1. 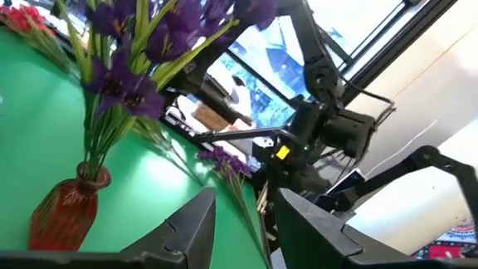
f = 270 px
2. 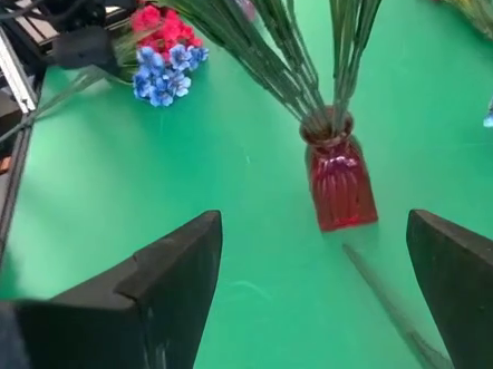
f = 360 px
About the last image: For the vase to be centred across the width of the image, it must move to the left.
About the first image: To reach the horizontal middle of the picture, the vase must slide right.
